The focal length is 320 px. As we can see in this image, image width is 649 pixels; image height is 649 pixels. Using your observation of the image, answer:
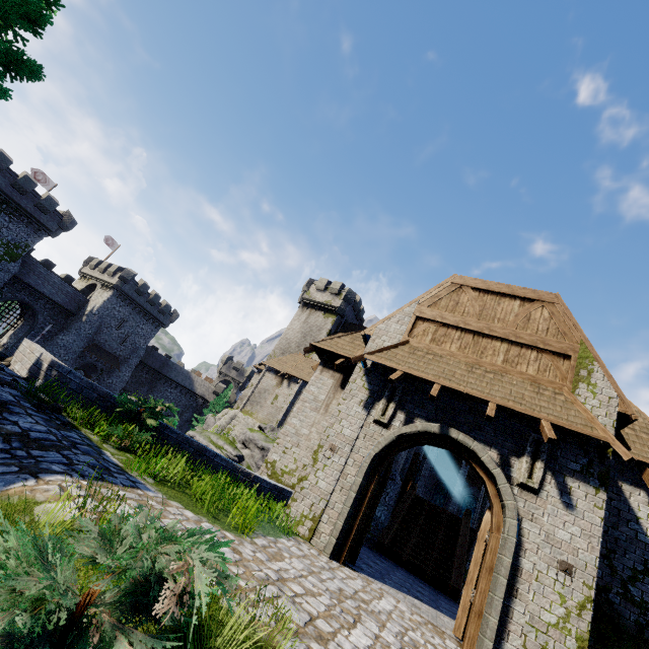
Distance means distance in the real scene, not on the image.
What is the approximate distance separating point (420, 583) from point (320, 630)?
35.8 ft

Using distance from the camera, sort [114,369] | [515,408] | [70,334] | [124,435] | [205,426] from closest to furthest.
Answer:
[124,435] < [515,408] < [205,426] < [70,334] < [114,369]

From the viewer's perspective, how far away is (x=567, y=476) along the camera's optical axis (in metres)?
7.27

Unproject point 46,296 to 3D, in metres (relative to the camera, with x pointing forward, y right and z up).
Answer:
(41.09, -35.25, 3.53)

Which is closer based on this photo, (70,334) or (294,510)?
(294,510)

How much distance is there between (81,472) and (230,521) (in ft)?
9.31

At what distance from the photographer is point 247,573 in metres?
4.07

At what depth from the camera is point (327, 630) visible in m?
3.81

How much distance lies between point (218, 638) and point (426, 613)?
7247 mm

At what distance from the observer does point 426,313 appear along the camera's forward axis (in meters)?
10.5

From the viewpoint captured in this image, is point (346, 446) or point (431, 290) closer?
point (346, 446)

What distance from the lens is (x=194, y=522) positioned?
4758 millimetres

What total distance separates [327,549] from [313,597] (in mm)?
3329

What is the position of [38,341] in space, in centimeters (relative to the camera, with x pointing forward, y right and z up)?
(4203, -3711, -217)

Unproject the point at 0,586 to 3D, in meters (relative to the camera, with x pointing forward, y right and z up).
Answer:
(1.64, -1.64, -1.33)

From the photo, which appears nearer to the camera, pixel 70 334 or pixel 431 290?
pixel 431 290

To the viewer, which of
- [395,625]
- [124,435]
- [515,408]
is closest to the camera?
[395,625]

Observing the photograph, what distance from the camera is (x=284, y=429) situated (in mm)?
12906

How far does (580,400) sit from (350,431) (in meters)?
5.82

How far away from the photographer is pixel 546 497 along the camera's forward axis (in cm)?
721

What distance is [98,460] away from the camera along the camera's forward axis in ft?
16.6

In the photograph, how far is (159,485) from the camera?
5789 millimetres

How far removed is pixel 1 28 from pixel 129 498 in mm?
12102
